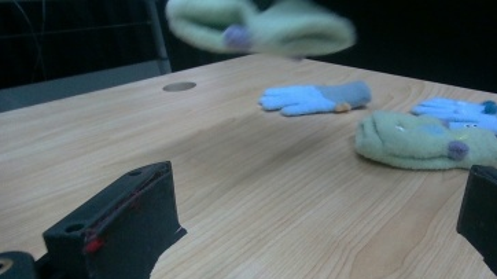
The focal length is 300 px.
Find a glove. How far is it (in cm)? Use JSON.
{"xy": [298, 99], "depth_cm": 35.8}
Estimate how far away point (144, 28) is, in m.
1.60
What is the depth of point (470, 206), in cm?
8.5
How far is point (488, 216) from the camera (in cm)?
7.8
